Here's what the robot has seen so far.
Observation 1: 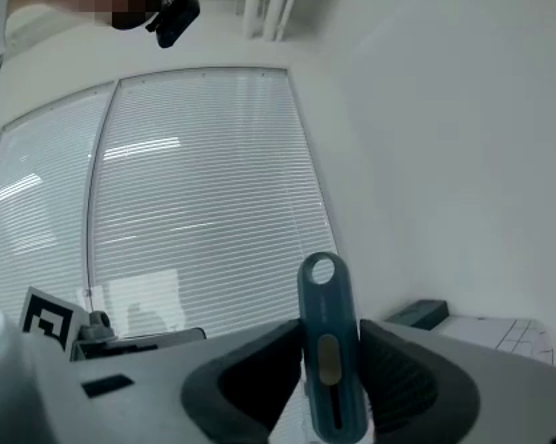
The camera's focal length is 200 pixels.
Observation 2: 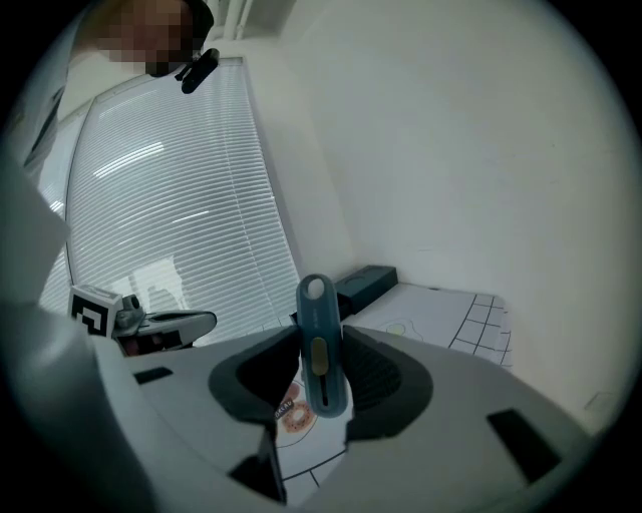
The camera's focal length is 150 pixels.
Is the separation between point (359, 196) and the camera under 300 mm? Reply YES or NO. NO
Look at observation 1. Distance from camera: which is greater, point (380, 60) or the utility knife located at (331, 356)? point (380, 60)
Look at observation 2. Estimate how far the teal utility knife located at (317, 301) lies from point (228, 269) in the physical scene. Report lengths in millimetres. 566 mm
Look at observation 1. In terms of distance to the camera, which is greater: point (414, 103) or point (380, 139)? point (380, 139)
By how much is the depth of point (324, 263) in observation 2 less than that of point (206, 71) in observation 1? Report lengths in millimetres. 379 mm
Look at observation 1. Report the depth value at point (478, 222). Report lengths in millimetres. 435 mm
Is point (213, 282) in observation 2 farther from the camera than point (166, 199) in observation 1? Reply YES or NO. NO
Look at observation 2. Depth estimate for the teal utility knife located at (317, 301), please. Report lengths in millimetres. 111 mm
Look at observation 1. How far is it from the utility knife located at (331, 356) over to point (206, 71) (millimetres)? 1453 mm
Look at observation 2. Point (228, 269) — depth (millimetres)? 544 mm
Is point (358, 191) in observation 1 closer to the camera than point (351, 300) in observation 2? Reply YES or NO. NO
